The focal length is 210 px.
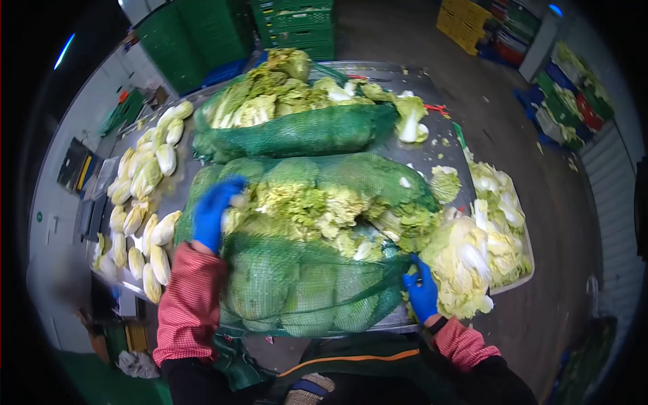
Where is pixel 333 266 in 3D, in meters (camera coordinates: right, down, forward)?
(-0.009, 0.137, 0.496)

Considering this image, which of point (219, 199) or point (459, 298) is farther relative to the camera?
point (459, 298)

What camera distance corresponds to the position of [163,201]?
28.77 inches

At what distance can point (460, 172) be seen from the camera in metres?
0.620

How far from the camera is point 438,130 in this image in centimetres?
67.2

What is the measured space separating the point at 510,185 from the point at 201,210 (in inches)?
47.32

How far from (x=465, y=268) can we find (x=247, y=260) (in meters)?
0.500

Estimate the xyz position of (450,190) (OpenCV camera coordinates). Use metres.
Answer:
(0.268, -0.046, 0.437)

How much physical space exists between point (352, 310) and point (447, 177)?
0.375 metres

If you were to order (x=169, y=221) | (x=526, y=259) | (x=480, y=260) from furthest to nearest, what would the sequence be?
(x=526, y=259)
(x=169, y=221)
(x=480, y=260)

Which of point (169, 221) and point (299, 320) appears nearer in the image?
point (299, 320)

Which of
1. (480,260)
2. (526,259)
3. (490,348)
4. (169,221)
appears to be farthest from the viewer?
(526,259)

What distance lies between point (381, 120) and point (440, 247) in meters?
0.449

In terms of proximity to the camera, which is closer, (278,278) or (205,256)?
(205,256)

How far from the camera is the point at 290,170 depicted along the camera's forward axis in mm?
462

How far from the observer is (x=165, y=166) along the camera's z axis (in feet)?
2.200

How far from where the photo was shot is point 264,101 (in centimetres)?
53.6

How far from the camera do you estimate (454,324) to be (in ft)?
1.116

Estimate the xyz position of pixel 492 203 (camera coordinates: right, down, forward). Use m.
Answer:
(0.646, -0.031, 0.679)

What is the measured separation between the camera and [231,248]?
1.120 ft

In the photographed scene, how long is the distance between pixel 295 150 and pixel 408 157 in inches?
14.56

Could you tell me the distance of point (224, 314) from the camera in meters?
0.404

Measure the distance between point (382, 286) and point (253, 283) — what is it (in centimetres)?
28.4
